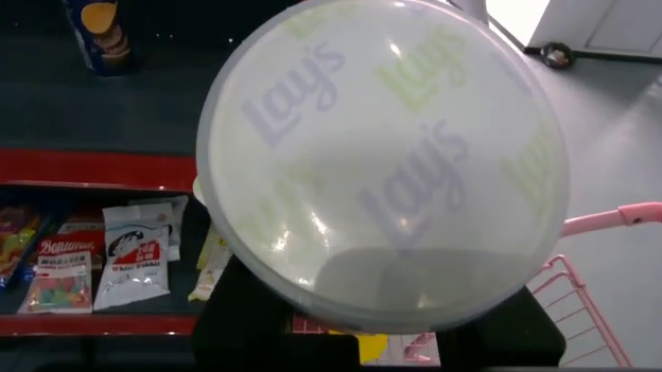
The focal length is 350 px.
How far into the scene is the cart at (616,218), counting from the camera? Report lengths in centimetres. 47.3 cm
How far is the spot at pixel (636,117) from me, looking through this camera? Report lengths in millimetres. 2432 mm
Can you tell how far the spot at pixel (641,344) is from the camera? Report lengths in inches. 50.6 in
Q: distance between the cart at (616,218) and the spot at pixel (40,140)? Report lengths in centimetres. 70.8 cm
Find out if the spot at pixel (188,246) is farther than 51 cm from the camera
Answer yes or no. yes
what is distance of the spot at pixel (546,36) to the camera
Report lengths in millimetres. 3174 mm
